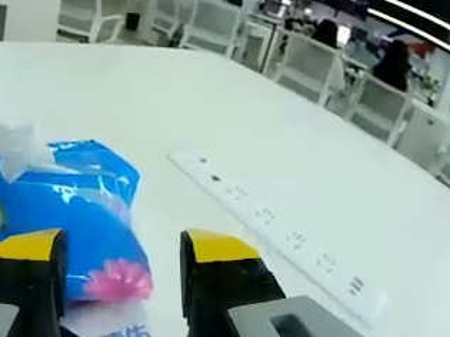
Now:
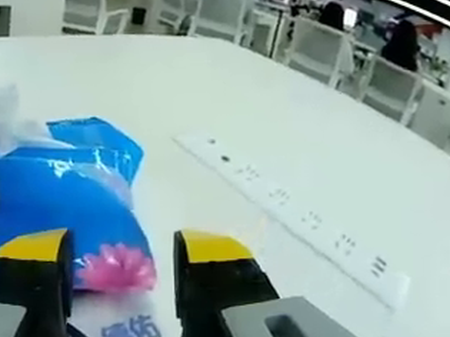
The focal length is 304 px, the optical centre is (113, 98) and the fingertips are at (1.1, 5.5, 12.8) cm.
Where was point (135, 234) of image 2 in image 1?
[135, 250]
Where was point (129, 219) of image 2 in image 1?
[130, 238]
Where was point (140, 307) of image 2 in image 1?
[135, 317]
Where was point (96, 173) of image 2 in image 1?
[100, 198]
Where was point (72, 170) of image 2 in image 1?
[78, 196]
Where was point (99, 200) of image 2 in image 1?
[103, 222]
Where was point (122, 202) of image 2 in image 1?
[124, 223]
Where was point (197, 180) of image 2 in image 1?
[189, 199]
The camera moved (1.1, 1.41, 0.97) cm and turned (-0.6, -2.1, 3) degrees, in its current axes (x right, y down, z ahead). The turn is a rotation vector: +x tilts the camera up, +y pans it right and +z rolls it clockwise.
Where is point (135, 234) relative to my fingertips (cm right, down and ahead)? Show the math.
In image 1: (135, 250)
Lens distortion: too large to triangulate
Estimated depth ~ 13.2 cm
Right of the camera ~ 1.0 cm
Down from the camera ~ 6.4 cm
From the fingertips = (right, down, depth) - fingertips = (1.0, 6.4, 13.2) - (1.1, 5.5, 12.8) = (-0.1, 0.9, 0.4) cm
Would closing now pinch that exact spot? yes
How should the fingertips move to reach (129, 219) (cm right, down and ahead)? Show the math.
In image 1: (130, 238)
Lens distortion: too large to triangulate
Estimated depth ~ 13.3 cm
Right of the camera ~ 0.7 cm
Down from the camera ~ 5.6 cm
From the fingertips = (right, down, depth) - fingertips = (0.7, 5.6, 13.3) - (1.1, 5.5, 12.8) = (-0.4, 0.1, 0.5) cm
Would closing now pinch that exact spot? maybe
